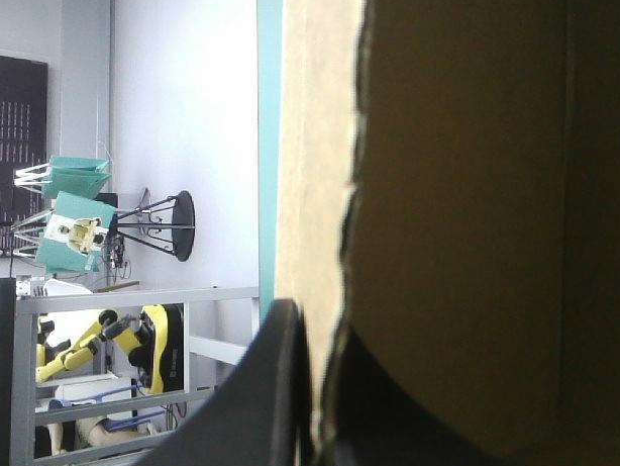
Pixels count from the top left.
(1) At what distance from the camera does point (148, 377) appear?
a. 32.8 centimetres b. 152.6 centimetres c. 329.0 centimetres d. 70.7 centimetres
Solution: c. 329.0 centimetres
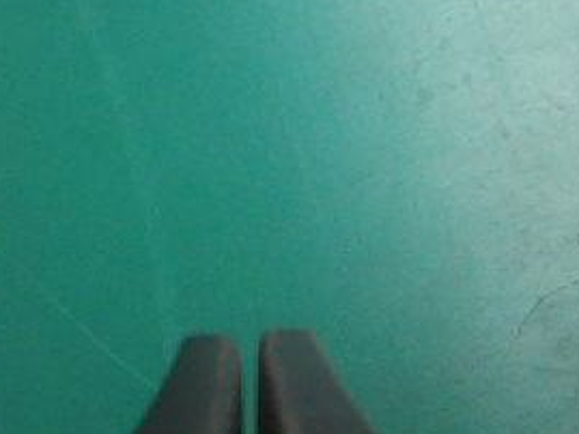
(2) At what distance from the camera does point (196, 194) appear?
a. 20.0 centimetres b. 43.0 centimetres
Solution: b. 43.0 centimetres
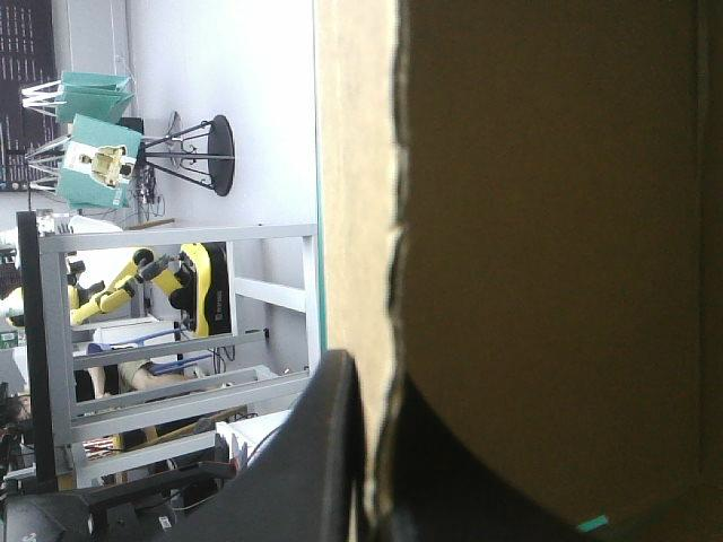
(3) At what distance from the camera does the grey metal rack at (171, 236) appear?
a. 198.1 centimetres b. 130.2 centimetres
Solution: a. 198.1 centimetres
